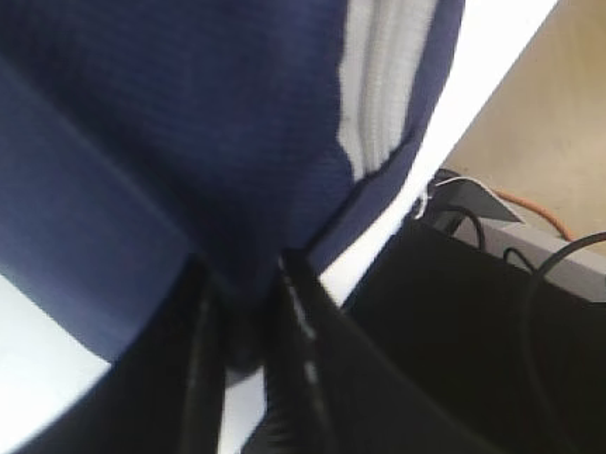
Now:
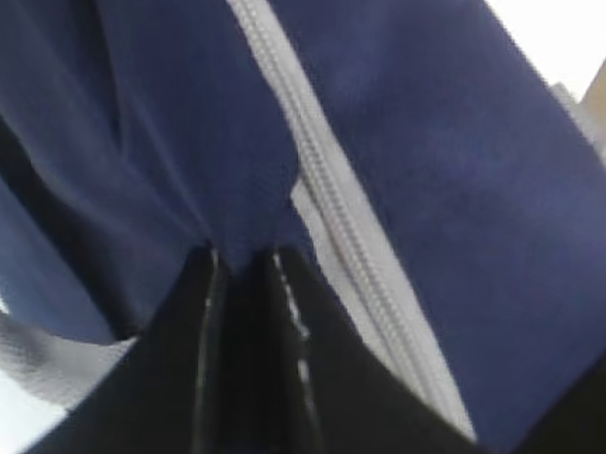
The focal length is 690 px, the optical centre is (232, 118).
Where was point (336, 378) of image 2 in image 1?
on the gripper
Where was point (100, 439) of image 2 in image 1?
on the gripper
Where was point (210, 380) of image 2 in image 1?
on the gripper
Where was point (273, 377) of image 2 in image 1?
on the gripper
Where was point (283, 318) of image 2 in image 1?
on the gripper
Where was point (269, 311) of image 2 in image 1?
on the gripper
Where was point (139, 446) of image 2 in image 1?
on the gripper
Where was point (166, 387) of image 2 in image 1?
on the gripper
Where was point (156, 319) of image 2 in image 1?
on the gripper
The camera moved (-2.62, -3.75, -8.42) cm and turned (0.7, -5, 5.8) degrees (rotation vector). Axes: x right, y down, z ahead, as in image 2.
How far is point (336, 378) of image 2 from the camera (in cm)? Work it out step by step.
In image 1: it moves with the camera, so can't triangulate
Depth: about 7.8 cm
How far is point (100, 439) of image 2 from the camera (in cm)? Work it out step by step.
In image 1: it moves with the camera, so can't triangulate
Depth: about 6.6 cm
